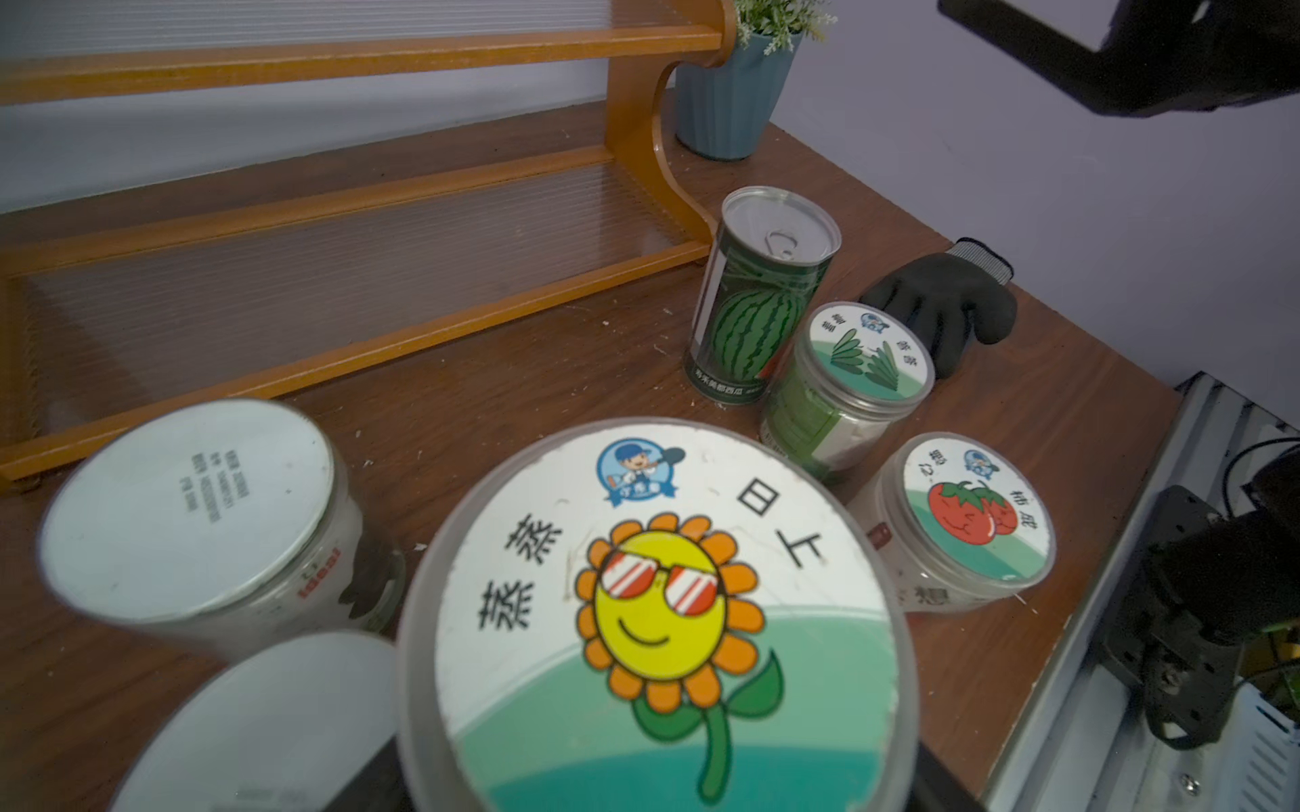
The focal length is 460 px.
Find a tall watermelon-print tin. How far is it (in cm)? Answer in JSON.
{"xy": [766, 295], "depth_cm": 27.8}
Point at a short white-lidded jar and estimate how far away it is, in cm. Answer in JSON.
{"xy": [282, 717], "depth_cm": 12.7}
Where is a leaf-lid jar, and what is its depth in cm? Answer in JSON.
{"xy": [862, 352], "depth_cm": 27.7}
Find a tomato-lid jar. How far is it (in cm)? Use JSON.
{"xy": [975, 513], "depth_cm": 22.8}
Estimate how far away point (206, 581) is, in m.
0.146
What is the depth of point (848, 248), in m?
0.510
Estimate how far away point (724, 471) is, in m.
0.093
